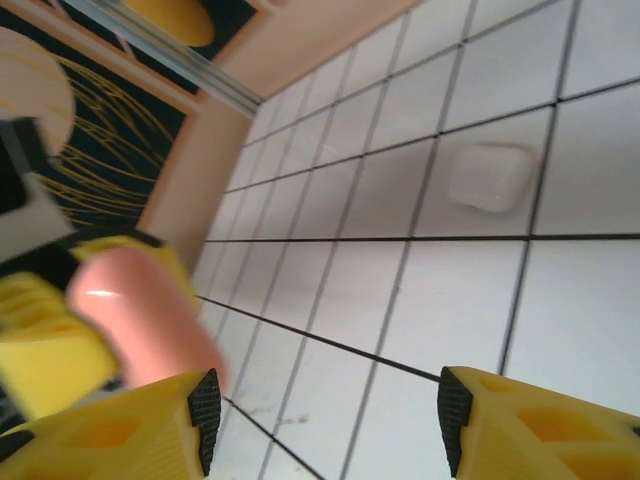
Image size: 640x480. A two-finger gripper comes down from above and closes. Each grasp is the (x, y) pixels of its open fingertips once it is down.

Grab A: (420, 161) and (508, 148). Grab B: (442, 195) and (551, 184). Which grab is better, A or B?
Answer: B

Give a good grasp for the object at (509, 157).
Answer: [[464, 236], [505, 128]]

